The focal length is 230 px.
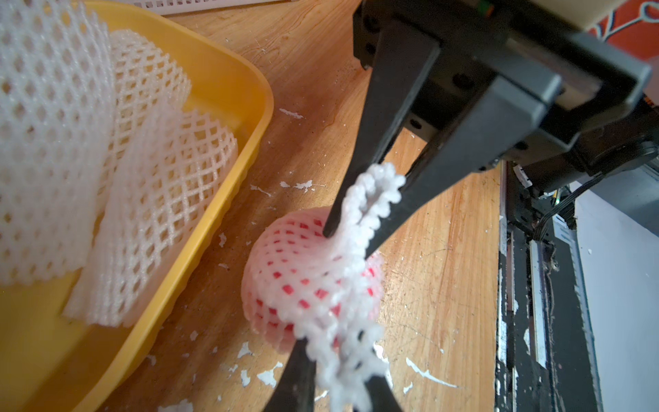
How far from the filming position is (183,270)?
4.53 inches

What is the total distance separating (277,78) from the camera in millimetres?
289

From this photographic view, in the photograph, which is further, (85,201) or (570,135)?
(85,201)

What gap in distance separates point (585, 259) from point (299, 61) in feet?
1.572

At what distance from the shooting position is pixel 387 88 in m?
0.090

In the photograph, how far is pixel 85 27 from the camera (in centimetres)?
12.1

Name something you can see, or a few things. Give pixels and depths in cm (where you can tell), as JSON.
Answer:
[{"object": "yellow plastic tray", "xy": [228, 71], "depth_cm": 20.0}, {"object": "white foam mesh sleeve", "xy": [314, 277]}]

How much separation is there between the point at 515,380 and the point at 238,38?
0.468 m

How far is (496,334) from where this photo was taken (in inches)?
9.10

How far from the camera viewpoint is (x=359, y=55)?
11.2 cm

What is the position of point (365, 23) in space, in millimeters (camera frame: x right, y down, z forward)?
(13, -69, 97)

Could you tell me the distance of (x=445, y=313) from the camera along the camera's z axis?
224mm

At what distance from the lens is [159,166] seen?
139 millimetres

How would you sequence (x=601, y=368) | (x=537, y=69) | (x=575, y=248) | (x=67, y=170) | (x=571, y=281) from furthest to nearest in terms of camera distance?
(x=575, y=248) > (x=571, y=281) > (x=601, y=368) > (x=67, y=170) > (x=537, y=69)

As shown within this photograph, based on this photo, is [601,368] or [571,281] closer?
[601,368]

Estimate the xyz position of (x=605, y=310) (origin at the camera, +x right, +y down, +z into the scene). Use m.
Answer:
(0.349, 0.134, 0.295)

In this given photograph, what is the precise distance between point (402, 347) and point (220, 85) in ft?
0.887

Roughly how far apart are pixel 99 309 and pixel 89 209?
53 mm
